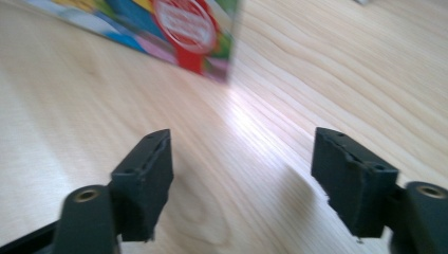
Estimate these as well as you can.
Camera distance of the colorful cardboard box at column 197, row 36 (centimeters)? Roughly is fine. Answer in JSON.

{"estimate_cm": 13}

